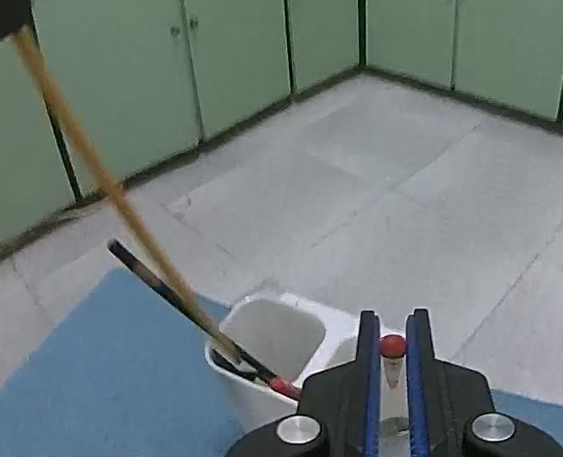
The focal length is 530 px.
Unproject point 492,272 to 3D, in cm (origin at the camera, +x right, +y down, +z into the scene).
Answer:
(51.6, 11.3, 123.1)

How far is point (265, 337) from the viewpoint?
381mm

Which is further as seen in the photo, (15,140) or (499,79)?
(499,79)

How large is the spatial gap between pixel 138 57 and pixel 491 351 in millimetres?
1273

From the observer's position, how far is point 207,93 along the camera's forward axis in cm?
174.7

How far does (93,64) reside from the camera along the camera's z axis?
4.706 feet

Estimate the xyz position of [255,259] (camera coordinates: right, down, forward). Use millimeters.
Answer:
(-68, 80, 1385)

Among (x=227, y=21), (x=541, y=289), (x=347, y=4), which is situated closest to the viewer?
(x=541, y=289)

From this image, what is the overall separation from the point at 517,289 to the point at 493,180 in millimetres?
478

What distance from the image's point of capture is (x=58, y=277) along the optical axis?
4.586 feet

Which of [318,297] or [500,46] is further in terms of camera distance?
[500,46]

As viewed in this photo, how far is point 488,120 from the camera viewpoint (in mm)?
1846

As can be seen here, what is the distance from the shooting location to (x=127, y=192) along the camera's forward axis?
1.708 m

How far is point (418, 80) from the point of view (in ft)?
6.878

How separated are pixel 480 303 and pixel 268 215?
650mm

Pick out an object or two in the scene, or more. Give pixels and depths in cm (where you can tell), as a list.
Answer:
- wooden chopstick (108, 181)
- black utensil (151, 280): 32.1 cm
- red-ended chopstick (392, 347)
- white two-compartment holder (267, 336): 38.1 cm

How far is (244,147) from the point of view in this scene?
1.870 metres

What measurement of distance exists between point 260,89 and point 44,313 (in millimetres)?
1110
